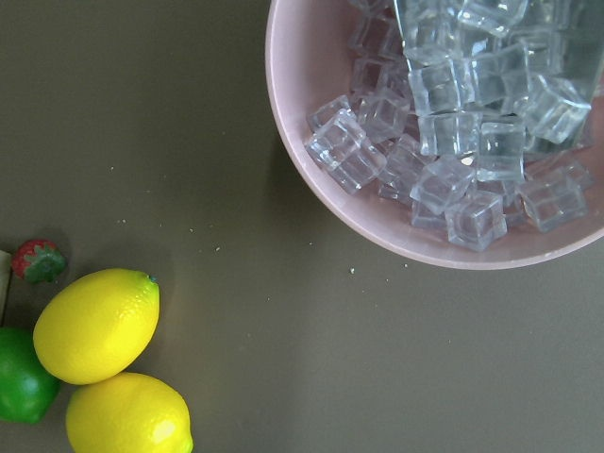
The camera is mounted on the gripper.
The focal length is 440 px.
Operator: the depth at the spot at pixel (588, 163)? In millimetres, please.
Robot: 240 mm.
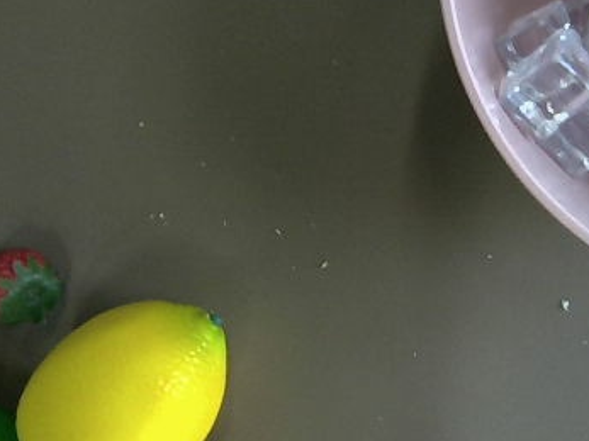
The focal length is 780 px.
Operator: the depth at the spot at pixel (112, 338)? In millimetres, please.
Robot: 307 mm.
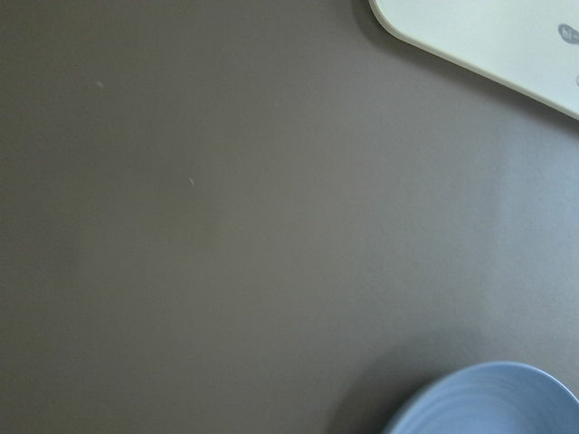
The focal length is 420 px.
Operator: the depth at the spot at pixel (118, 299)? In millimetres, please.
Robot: 246 mm.
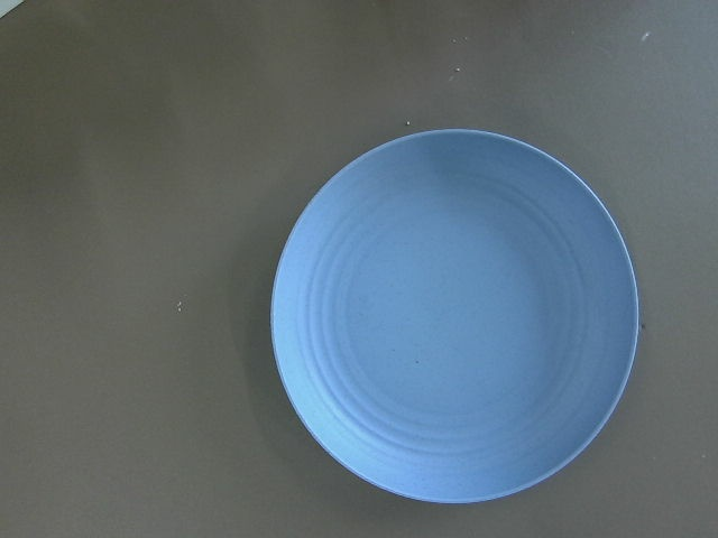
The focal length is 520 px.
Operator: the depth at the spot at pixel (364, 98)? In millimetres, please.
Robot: 337 mm.
